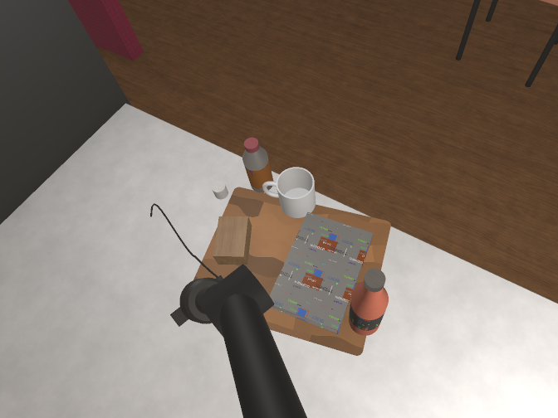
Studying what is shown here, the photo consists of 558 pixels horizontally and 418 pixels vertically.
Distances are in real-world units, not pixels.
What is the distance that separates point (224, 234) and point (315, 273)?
8.15 inches

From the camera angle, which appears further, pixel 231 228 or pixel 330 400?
pixel 231 228

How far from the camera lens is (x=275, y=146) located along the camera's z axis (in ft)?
6.58

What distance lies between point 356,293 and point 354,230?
0.22m

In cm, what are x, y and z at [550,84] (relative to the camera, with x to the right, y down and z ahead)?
(138.7, -63.8, 200.2)

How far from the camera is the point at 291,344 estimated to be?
30.23 inches

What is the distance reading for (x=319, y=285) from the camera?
0.79m

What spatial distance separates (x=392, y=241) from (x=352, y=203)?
3.136 feet

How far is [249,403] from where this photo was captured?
0.32m

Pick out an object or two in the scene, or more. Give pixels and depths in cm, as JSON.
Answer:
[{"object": "mug", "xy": [294, 187], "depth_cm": 93.2}, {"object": "book", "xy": [321, 272], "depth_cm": 80.0}, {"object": "block", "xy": [232, 240], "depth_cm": 84.0}]

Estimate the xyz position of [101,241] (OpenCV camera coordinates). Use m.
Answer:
(-0.398, 0.074, 0.930)

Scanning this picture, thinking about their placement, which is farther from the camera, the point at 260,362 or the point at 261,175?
the point at 261,175

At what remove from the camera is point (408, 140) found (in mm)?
1929

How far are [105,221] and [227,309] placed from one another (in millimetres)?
625

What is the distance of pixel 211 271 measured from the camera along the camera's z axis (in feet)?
2.81

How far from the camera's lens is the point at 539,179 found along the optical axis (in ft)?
5.72

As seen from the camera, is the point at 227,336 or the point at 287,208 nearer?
the point at 227,336

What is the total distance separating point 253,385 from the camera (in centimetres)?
33.4
